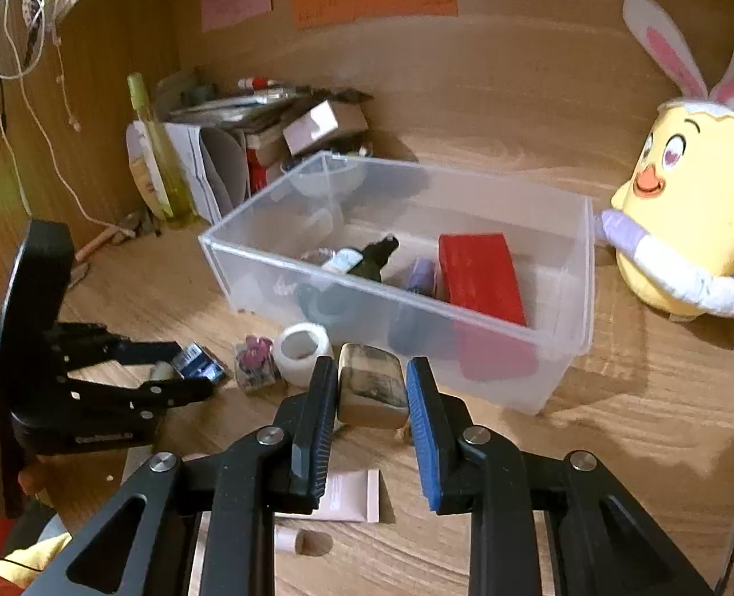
What depth does the camera see the small brown-and-cream block at x=372, y=386 at? A rough figure will do. -> About 120 millimeters
Does the spot at x=121, y=115 lie farther from the camera than the spot at x=377, y=251? -> Yes
Give me the depth of the spot at x=253, y=100. A rough figure will do. -> About 327 millimeters
